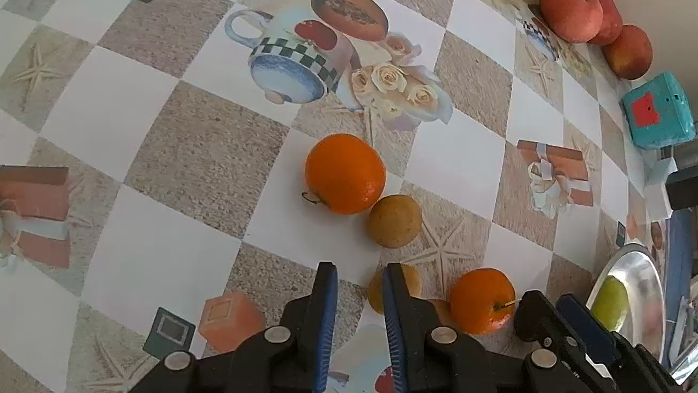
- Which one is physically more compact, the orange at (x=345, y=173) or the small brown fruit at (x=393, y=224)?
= small brown fruit
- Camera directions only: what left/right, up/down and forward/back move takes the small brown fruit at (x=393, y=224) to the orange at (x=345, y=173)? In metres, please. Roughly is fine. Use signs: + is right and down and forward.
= -0.02, -0.02, -0.01
